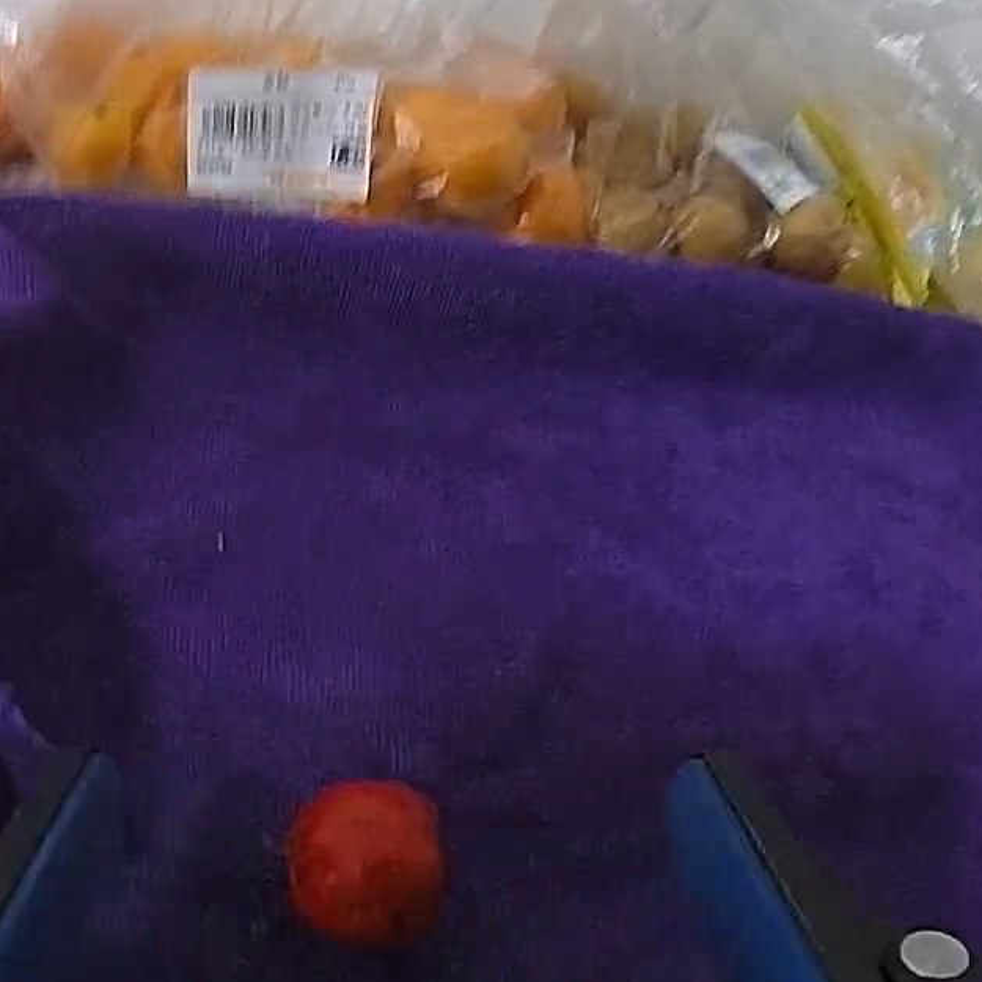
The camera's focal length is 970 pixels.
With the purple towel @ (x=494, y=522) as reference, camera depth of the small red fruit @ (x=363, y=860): closer.
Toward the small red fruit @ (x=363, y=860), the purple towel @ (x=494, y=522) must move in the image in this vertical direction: down.
